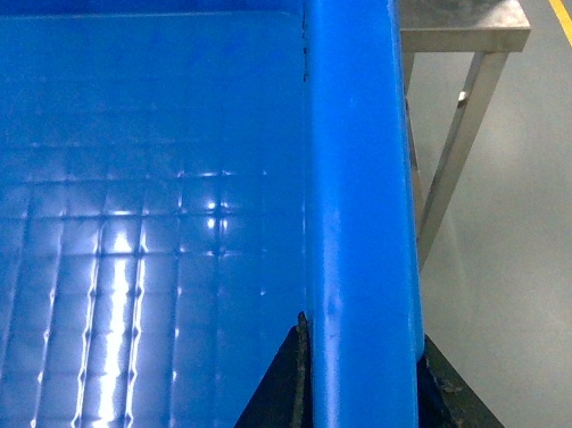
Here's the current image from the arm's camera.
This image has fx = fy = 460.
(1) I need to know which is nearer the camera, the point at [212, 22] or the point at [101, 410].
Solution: the point at [101, 410]
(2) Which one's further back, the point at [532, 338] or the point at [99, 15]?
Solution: the point at [532, 338]
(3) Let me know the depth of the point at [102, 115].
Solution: 262 millimetres
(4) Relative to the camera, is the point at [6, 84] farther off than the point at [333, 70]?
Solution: yes
